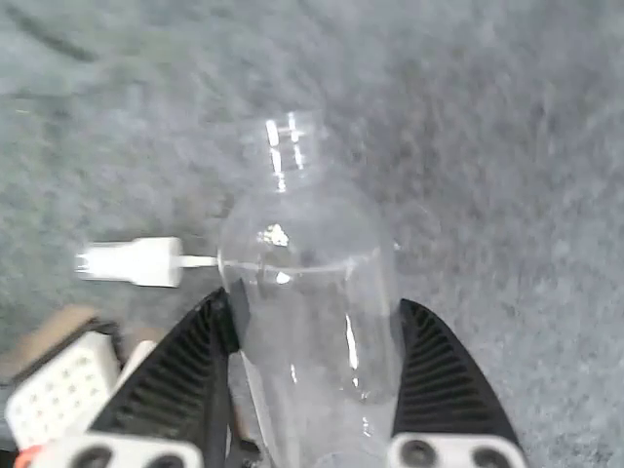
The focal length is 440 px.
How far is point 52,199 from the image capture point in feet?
0.66

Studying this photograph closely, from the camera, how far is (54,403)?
220mm

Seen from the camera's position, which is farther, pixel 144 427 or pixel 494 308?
pixel 494 308

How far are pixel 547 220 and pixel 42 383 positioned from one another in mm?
269

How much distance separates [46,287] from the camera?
212 mm

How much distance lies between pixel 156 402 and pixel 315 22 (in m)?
0.17

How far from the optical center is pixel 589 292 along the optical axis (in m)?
0.24

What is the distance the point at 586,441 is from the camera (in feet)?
0.88

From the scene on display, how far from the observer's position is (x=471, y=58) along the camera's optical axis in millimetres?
205

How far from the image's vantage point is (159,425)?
0.267ft

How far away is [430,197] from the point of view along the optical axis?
0.22 metres

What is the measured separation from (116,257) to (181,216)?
0.123 ft

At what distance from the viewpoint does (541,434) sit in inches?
10.39

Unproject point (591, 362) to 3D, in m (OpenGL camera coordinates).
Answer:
(0.155, -0.073, -0.254)

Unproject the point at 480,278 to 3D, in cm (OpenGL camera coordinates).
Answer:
(8.4, -2.3, -23.3)

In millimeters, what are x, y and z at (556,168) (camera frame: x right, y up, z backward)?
(117, 33, -221)

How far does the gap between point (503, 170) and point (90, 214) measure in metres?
0.20

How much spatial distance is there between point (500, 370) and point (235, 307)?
0.18 metres

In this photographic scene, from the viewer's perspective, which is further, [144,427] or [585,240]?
[585,240]

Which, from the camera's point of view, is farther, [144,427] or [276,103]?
[276,103]
